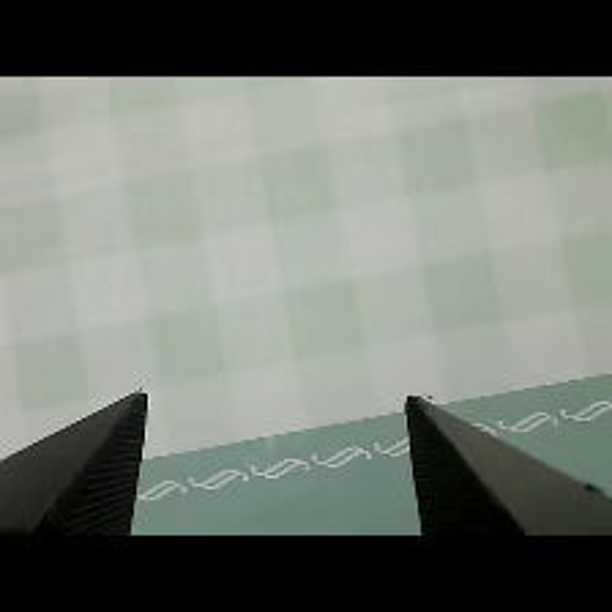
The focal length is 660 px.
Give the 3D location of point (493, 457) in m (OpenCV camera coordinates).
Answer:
(0.030, 0.020, 0.094)

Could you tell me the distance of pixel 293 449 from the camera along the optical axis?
0.363 metres

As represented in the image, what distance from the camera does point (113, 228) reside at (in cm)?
37.1

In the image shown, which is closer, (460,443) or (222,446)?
(460,443)

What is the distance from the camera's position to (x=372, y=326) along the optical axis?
0.366 meters

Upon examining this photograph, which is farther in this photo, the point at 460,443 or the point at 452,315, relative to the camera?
the point at 452,315

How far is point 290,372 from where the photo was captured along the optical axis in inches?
14.41

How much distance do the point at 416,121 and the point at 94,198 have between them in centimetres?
18.7

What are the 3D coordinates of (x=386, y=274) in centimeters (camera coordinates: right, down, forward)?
(5.6, -2.3, 36.6)

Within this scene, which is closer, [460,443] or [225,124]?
[460,443]

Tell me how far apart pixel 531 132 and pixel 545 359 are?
0.416ft

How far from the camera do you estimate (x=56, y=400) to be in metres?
0.369

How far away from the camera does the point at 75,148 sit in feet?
1.223

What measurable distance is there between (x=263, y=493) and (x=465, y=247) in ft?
0.580

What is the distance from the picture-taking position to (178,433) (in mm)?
366

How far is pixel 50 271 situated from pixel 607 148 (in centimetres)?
32.0

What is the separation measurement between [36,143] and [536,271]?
291 mm

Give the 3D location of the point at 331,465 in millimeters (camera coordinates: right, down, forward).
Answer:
(26, 82, 362)

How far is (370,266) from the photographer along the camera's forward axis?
36.7cm

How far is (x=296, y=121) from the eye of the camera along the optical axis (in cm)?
37.0

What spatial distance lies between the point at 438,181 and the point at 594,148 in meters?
0.088
